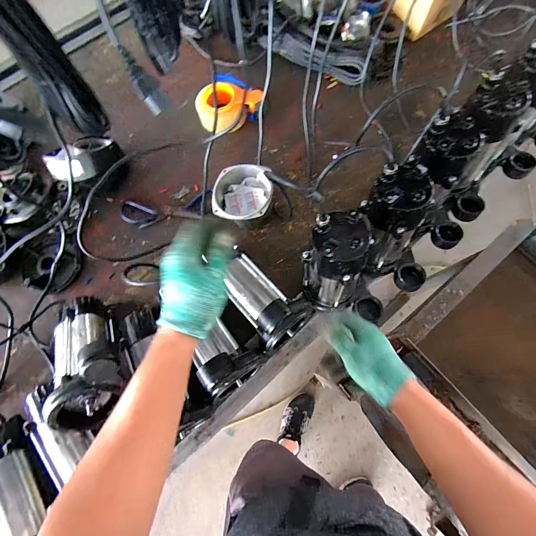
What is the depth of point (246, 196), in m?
0.65
